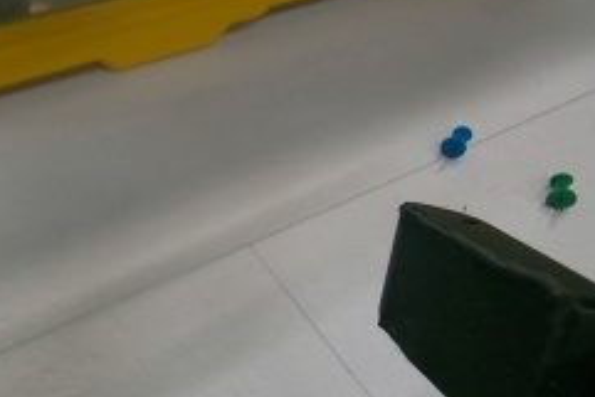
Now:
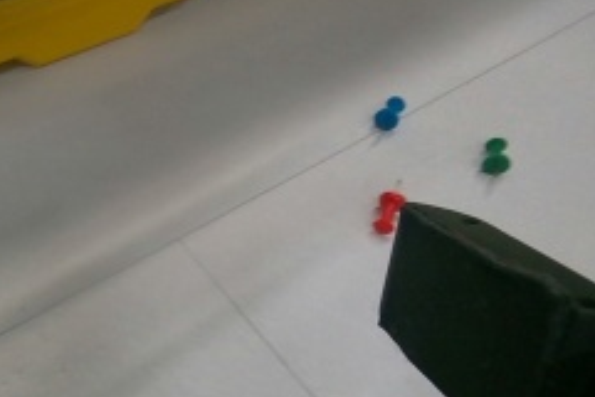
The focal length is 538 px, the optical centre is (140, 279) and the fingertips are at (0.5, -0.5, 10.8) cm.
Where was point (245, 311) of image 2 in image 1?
[311, 317]
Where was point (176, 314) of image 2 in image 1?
[244, 315]
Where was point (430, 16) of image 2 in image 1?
[498, 52]
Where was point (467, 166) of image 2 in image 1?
[532, 198]
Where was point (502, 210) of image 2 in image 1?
[566, 244]
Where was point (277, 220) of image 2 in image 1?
[344, 234]
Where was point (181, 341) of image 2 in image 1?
[248, 341]
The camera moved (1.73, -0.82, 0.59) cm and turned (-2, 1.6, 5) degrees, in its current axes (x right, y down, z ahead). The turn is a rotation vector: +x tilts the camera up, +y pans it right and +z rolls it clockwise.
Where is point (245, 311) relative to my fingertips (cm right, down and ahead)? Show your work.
Match in image 1: (311, 317)
Lens distortion: small
With the camera's turn undone = (311, 317) rotated by (2, -1.6, -5) degrees = (296, 284)
Disparity in x = 296 − 245 = 51 px
Pixels from centre = 296 − 140 = 156 px
Depth = (focal length × move right − pixels from centre × move ahead) / disparity = (538 × 1.73 − 156 × 0.59) / 51 = (930.74 − 92.04) / 51 = 838.7 / 51 = 16.4 cm
Right of the camera = (x − centre x) × depth / focal length = (245 − 140) × 16.4 / 538 = 3.2 cm
Down from the camera = (y − centre y) × depth / focal length = (311 − 279) × 16.4 / 538 = 1.0 cm
From the fingertips = (right, down, depth) − fingertips = (3.2, 1.0, 16.4) − (0.5, -0.5, 10.8) = (2.7, 1.5, 5.6) cm
Between the fingers? no
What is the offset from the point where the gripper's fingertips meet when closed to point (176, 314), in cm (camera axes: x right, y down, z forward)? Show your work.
Match in image 1: (244, 315)
Lens distortion: small
With the camera's turn undone = (244, 315) rotated by (2, -1.6, -5) degrees = (230, 288)
Disparity in x = 230 − 176 = 54 px
Pixels from centre = 230 − 140 = 90 px
Depth = (focal length × move right − pixels from centre × move ahead) / disparity = (538 × 1.73 − 90 × 0.59) / 54 = (930.74 − 53.1) / 54 = 877.64 / 54 = 16.3 cm
Right of the camera = (x − centre x) × depth / focal length = (176 − 140) × 16.3 / 538 = 1.1 cm
Down from the camera = (y − centre y) × depth / focal length = (314 − 279) × 16.3 / 538 = 1.1 cm
From the fingertips = (right, down, depth) − fingertips = (1.1, 1.1, 16.3) − (0.5, -0.5, 10.8) = (0.6, 1.6, 5.5) cm
Between the fingers? no
